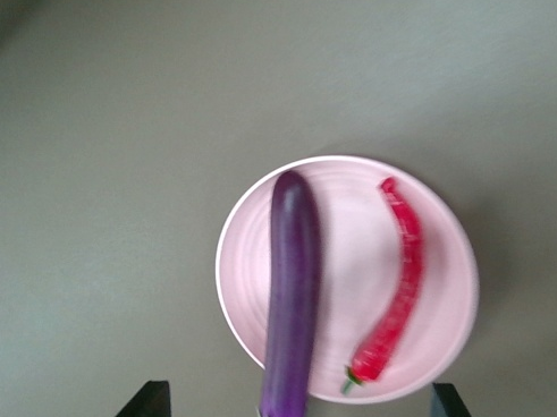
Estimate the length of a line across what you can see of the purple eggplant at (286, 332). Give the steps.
Physical span ≈ 3.5 cm
Edges: (268, 331), (314, 334)
Apparent span = sqrt((314 - 268)^2 + (334 - 331)^2) = 46 px
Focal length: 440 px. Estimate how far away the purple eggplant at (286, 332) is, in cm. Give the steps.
Depth = focal length * physical span / apparent span = 440 * 3.5 / 46 = 33.5 cm
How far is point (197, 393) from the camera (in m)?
0.418
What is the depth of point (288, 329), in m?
0.322
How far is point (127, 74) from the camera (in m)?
0.351
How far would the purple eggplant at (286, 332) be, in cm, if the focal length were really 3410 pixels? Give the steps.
Depth = focal length * physical span / apparent span = 3410 * 3.5 / 46 = 259.5 cm
